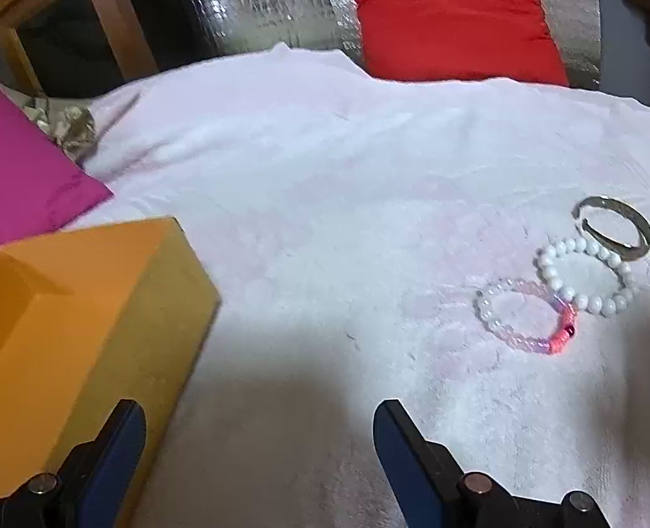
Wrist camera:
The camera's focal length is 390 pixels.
1. Which one's nearer, the spot at (158, 388) or the spot at (12, 369)?
spot at (158, 388)
2. Please report the distance between the lens and the spot at (80, 427). Report lengths in cm. Digits only.
11.3
3. i need the depth for the spot at (427, 256)
Report lengths in cm. Digits only.
23.2
4. How distant is the spot at (266, 377) from the spot at (80, 427) (cm)? Digits only.
9.6
5. Is it the spot at (489, 84) or the spot at (266, 377) that's farther from the camera?
spot at (489, 84)
